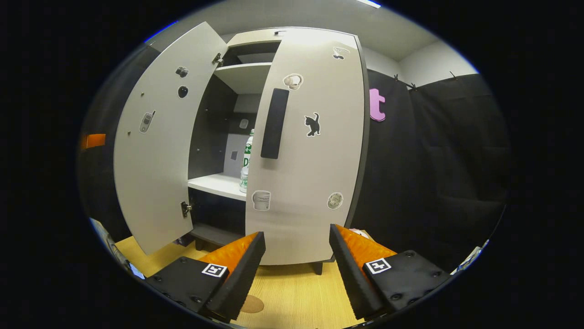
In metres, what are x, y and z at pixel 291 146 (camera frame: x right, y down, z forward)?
(0.000, -0.057, 0.340)

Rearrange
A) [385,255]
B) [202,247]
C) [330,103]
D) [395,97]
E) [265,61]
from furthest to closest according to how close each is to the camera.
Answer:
[395,97] → [265,61] → [202,247] → [330,103] → [385,255]

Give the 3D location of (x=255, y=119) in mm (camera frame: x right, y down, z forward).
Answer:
(-176, -264, 648)

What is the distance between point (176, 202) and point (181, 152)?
16.8 centimetres

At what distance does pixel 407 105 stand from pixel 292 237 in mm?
1265

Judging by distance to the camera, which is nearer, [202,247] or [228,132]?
[202,247]

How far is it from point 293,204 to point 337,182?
0.416 feet

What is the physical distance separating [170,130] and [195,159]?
173 millimetres

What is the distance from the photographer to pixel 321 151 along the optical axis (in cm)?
34.1

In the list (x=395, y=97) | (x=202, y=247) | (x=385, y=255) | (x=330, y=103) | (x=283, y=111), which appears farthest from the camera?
(x=395, y=97)

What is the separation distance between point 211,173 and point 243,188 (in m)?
0.247

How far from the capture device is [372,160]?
2.678ft

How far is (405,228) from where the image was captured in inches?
29.59

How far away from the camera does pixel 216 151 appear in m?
0.571

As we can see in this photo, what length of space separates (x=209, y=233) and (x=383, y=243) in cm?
117.7

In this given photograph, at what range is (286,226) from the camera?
36.2 cm

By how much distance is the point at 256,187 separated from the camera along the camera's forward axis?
1.140 feet

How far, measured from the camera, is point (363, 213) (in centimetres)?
83.8

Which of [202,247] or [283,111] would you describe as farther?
[202,247]

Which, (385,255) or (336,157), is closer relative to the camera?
(385,255)

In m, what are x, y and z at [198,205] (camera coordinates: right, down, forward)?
(-0.360, 0.163, 0.462)

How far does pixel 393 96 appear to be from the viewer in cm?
77.9

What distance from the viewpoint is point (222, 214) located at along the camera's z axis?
1.962ft
